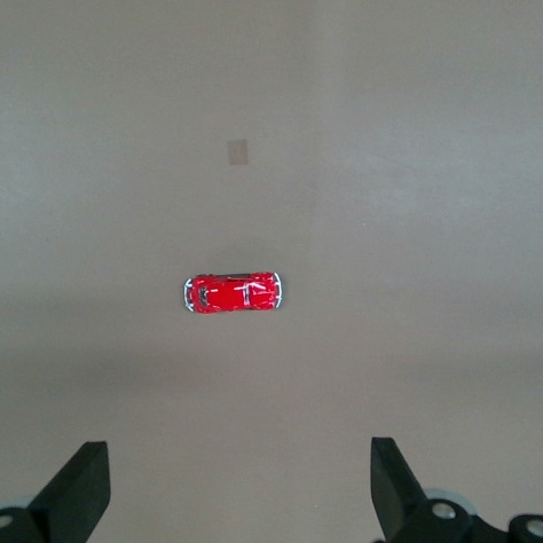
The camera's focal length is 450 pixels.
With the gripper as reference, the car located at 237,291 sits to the left.
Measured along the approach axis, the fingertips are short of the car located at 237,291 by 36.5 cm.
